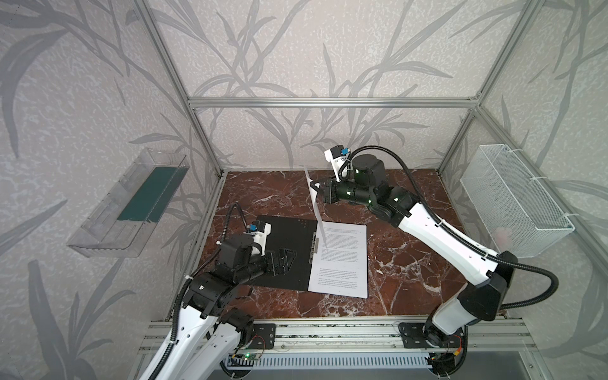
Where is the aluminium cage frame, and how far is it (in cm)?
(260, 325), 76.8 cm
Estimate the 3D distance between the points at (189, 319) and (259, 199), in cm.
70.6
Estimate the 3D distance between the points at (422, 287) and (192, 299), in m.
0.762
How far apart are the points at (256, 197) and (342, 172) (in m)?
0.651
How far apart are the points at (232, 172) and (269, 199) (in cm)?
28.1
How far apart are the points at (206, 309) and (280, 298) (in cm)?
41.6
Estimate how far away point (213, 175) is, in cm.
123.4
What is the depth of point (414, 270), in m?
0.902
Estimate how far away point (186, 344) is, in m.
0.430
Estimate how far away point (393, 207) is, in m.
0.495
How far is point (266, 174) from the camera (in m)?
1.228
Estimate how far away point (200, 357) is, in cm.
54.7
